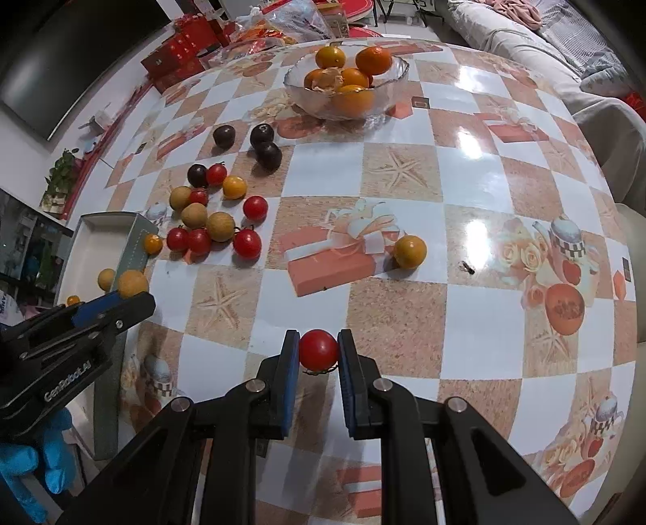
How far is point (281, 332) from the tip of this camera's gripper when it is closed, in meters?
0.047

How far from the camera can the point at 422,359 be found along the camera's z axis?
14.2cm

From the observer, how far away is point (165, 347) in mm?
188

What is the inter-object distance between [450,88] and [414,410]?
332mm

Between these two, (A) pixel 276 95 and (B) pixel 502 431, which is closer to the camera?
(B) pixel 502 431

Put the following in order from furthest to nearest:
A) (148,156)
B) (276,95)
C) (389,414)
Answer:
(148,156) > (276,95) > (389,414)

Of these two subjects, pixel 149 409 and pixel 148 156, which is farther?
pixel 148 156

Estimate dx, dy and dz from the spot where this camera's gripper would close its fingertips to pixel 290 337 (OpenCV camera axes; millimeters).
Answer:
(-13, -9, -22)

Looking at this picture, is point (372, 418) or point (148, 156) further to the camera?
point (148, 156)

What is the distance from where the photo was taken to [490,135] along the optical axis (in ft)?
0.575

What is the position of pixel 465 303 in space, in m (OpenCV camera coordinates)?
(0.100, 0.018, 0.145)

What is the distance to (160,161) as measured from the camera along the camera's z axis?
0.278 meters

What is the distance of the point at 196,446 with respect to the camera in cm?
5.5

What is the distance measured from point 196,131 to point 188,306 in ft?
0.822

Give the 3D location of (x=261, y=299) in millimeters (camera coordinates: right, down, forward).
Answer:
(-41, 17, 179)

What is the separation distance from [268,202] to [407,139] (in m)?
0.140

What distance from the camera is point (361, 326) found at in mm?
158

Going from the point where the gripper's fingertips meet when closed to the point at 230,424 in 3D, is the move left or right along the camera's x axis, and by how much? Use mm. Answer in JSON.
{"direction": "left", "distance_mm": 25}

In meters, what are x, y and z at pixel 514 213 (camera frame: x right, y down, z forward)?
(0.162, -0.051, 0.151)

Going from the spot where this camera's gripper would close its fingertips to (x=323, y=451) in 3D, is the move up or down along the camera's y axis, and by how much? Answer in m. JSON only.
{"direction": "down", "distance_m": 0.081}

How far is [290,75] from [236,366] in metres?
0.283

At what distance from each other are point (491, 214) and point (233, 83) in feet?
1.331

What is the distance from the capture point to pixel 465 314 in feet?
0.470

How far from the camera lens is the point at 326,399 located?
14.8 cm

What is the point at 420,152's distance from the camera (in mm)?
186

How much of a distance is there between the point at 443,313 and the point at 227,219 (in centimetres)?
17.6

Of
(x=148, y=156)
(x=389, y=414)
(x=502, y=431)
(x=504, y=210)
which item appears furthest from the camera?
(x=148, y=156)
